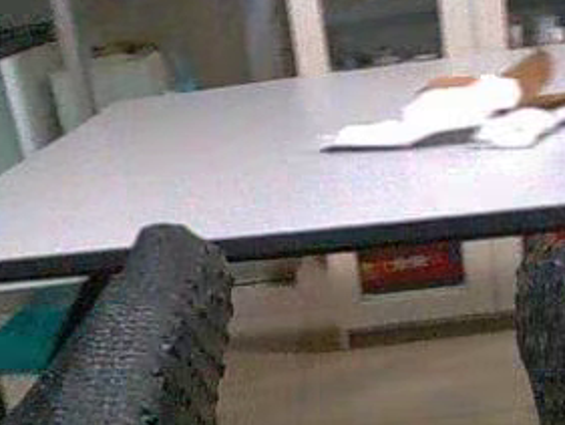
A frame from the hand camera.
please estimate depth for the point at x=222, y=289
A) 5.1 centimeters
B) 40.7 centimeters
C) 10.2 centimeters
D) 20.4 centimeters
C) 10.2 centimeters
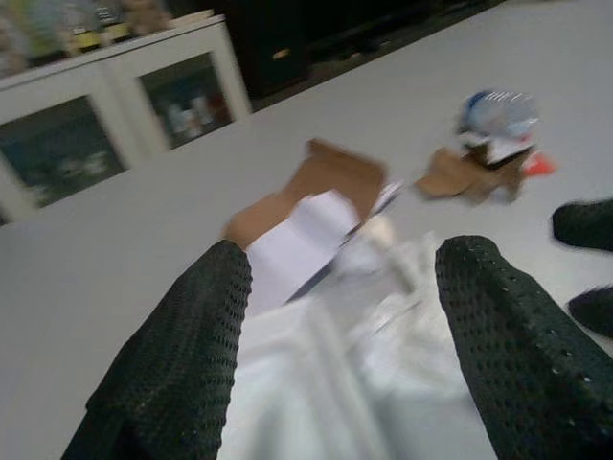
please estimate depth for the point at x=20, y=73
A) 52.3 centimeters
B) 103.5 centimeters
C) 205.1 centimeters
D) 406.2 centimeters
B) 103.5 centimeters
